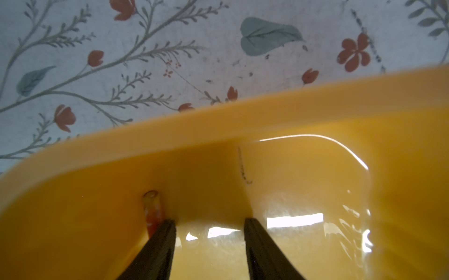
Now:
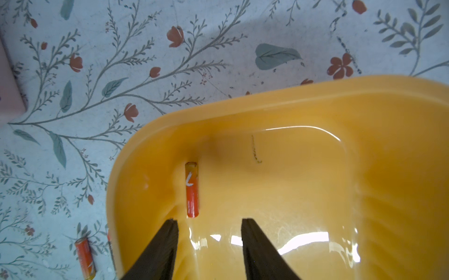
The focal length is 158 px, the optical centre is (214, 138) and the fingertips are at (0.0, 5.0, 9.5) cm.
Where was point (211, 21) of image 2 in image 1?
out of view
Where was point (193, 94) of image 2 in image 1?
[154, 91]
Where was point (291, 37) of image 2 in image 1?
[290, 9]
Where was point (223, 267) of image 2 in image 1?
out of view
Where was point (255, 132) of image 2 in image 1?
[243, 144]
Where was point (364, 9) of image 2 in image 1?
out of view
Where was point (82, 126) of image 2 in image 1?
out of view
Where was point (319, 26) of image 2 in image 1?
out of view
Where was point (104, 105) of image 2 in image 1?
[22, 107]
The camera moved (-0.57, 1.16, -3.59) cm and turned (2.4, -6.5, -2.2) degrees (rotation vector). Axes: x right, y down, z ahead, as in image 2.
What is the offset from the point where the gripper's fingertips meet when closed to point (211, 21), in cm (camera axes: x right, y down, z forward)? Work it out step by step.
Match in image 1: out of view, so can't triangulate
Depth by eye ≈ 12.6 cm
Right of the camera ≈ -0.2 cm
Down from the camera ≈ -8.8 cm
From the fingertips = (right, down, depth) - fingertips = (-0.2, -8.8, 12.6) - (0.0, 5.0, 9.5) = (-0.2, -13.8, 3.1) cm
Would the fingertips close on that exact spot? no
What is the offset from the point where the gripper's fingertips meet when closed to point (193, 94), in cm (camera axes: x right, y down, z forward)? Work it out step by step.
Match in image 1: (154, 91)
Lens distortion: small
With the camera's turn undone = (154, 91) rotated by (-2.4, 6.5, 2.2) degrees = (176, 98)
Shift in x = 176 - 193 = -17 px
Pixels from centre = 176 - 214 = -38 px
Depth = (focal length · move right - pixels from centre · move ahead) / shift = (158 · (-0.57) - (-38) · (-3.59)) / (-17) = (-90.06 - 136.42) / (-17) = -226.48 / (-17) = 13.3 cm
Right of the camera ≈ -1.8 cm
Down from the camera ≈ -3.5 cm
From the fingertips = (right, down, depth) - fingertips = (-1.8, -3.5, 13.3) - (0.0, 5.0, 9.5) = (-1.8, -8.5, 3.8) cm
Would the fingertips close on that exact spot? no
